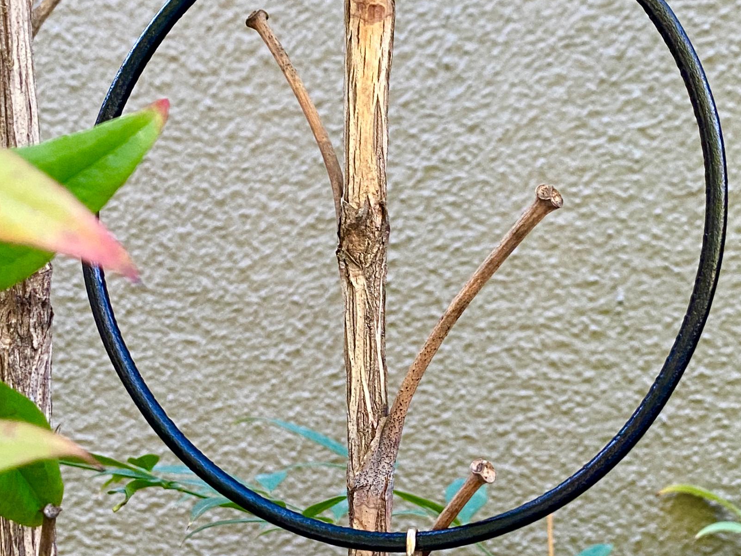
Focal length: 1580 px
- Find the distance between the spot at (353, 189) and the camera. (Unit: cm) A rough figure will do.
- 35 centimetres.
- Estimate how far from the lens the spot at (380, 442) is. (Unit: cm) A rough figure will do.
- 36 centimetres.
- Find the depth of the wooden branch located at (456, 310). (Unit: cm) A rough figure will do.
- 35 centimetres.
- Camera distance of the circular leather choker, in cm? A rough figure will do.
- 33 centimetres.
